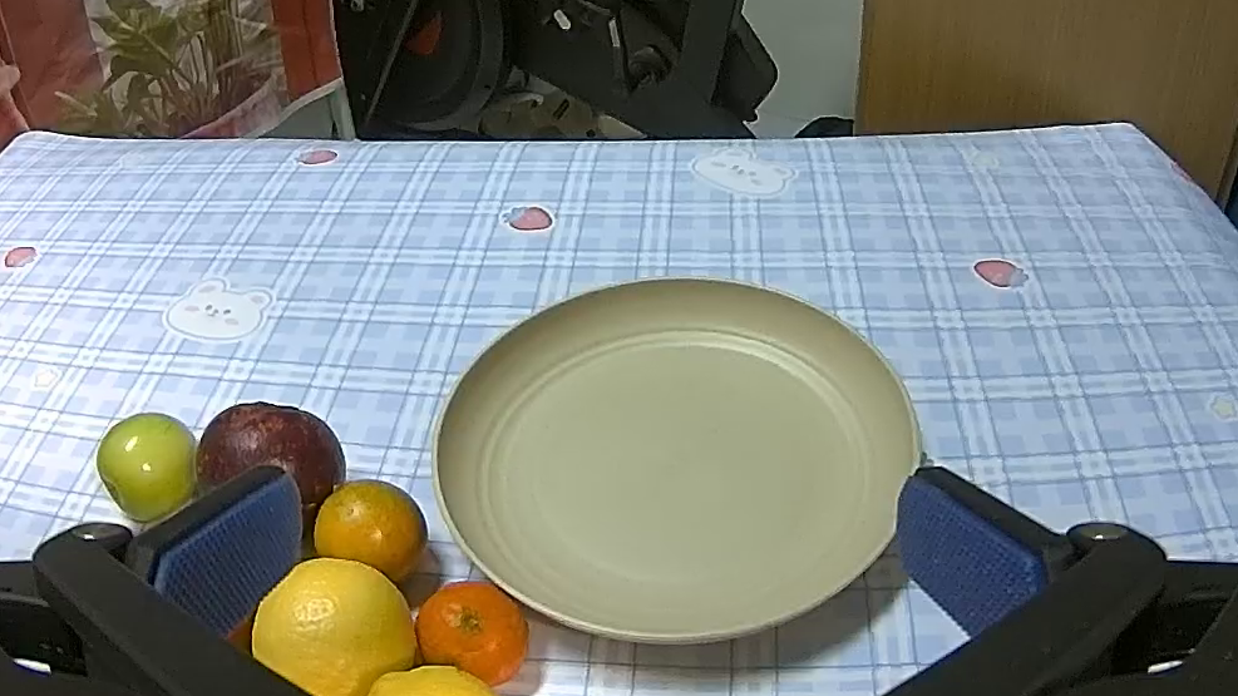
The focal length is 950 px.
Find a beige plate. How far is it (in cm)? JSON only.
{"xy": [665, 457], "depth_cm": 40.5}
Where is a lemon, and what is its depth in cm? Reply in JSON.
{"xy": [331, 626], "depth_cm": 28.7}
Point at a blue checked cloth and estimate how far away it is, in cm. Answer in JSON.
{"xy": [1090, 344], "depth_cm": 43.0}
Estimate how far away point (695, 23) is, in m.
1.210
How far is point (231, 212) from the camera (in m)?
0.603
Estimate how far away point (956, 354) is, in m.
0.439
